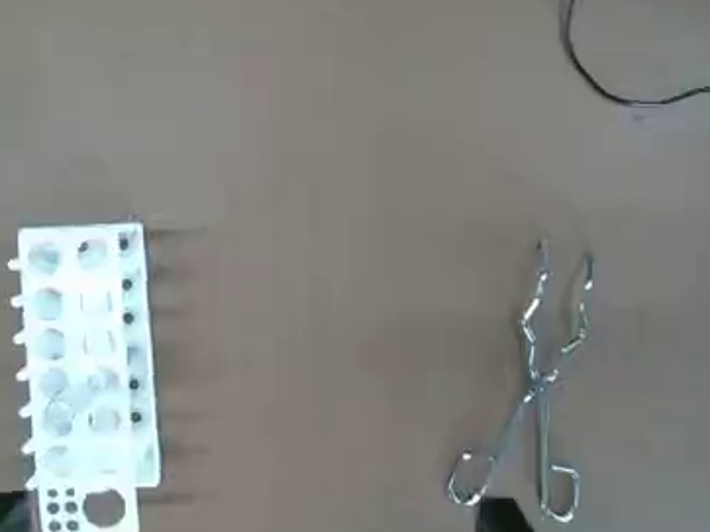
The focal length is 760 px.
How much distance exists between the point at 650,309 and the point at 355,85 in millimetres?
306

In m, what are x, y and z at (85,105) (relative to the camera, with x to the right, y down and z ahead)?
(-0.216, -0.129, 0.593)

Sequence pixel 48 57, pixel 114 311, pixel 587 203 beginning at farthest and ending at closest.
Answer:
pixel 587 203
pixel 48 57
pixel 114 311

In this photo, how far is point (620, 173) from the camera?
0.636 meters

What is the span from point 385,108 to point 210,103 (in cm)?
14.0

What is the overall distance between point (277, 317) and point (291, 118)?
0.529 ft

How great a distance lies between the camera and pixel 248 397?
63.0 centimetres

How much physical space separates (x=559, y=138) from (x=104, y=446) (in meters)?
0.426

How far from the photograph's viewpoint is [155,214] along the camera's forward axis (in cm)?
60.8

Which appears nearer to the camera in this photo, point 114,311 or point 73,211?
point 114,311

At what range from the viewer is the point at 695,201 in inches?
25.35

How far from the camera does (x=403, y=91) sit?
0.614 meters

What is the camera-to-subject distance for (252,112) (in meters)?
0.606

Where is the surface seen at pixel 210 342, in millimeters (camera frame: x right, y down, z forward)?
(-119, 63, 623)

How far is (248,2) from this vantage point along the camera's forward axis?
596 millimetres

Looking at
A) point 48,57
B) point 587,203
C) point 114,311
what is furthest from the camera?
point 587,203

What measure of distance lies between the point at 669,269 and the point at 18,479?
57.1 centimetres

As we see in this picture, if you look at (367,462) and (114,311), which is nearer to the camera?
(114,311)

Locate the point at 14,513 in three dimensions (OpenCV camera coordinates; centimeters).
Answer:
(-5.9, 4.3, 12.8)

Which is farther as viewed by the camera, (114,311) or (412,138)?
(412,138)

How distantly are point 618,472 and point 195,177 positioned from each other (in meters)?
0.434

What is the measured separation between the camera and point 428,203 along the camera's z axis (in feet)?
2.052

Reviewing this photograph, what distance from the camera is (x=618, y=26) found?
623 millimetres
